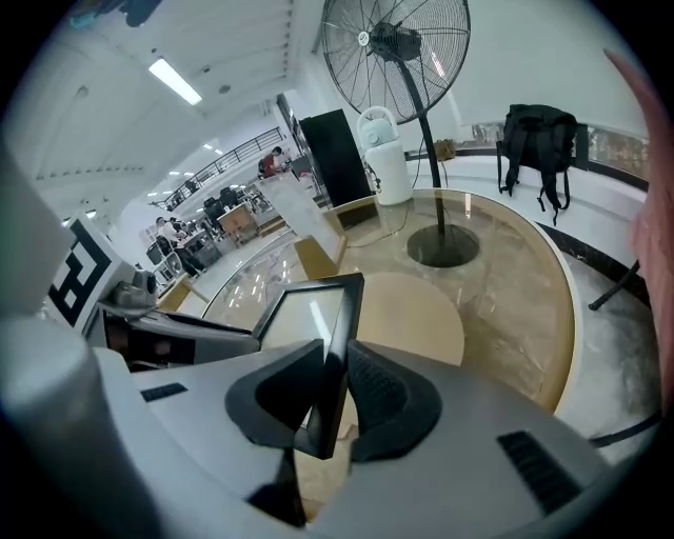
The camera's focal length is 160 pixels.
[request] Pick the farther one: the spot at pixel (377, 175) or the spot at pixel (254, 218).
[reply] the spot at pixel (254, 218)
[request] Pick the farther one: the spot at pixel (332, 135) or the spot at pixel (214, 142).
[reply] the spot at pixel (214, 142)
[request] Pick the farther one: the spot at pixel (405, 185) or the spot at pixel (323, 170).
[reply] the spot at pixel (323, 170)
